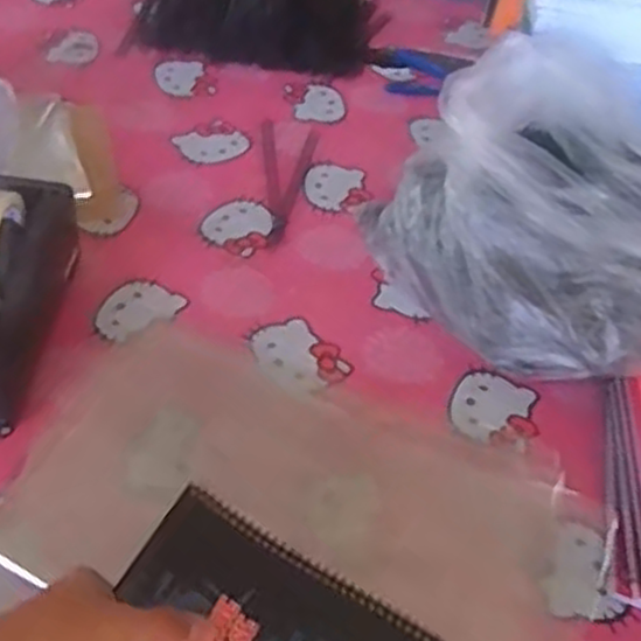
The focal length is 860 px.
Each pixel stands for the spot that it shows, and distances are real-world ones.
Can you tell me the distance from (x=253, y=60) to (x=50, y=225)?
46.1 centimetres

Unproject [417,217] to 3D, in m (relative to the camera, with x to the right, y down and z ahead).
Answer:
(0.087, -0.093, 0.782)

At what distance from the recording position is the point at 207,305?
79.8 centimetres

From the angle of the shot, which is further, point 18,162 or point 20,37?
point 20,37

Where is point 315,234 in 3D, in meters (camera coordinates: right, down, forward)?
(-0.005, -0.088, 0.880)

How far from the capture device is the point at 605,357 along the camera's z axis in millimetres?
715

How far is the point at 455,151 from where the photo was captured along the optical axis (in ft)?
2.49

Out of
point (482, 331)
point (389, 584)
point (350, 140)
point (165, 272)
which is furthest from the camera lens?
point (350, 140)

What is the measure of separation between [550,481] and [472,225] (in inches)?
8.44

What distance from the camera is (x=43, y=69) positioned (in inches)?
40.65

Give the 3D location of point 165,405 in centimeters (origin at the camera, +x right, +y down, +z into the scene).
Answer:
(-12.8, 7.0, 70.8)

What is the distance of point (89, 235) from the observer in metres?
0.83

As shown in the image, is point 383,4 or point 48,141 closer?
point 48,141

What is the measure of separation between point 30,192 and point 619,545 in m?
0.54

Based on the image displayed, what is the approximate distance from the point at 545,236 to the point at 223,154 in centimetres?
39.7

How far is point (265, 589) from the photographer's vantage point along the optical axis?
549 millimetres

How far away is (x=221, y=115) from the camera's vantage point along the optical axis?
1003 mm

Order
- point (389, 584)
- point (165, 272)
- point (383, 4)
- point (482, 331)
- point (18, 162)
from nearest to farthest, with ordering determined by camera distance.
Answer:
point (389, 584) → point (482, 331) → point (165, 272) → point (18, 162) → point (383, 4)

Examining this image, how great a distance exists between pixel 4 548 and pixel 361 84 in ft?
2.35

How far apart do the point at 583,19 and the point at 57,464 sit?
0.63 metres

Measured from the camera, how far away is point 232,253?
0.85 metres

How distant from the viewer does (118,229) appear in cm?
84.9
